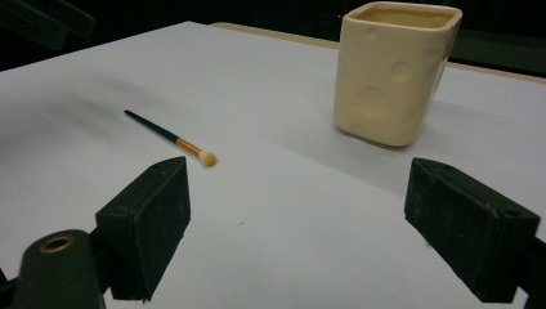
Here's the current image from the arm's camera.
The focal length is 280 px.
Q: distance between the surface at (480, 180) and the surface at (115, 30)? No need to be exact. 138 centimeters
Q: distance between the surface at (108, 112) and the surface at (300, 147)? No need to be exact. 24 centimeters
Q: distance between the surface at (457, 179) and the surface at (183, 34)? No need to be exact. 64 centimeters
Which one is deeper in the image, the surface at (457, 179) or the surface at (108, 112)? The surface at (108, 112)
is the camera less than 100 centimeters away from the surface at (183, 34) Yep
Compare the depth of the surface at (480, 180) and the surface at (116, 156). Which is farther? The surface at (116, 156)
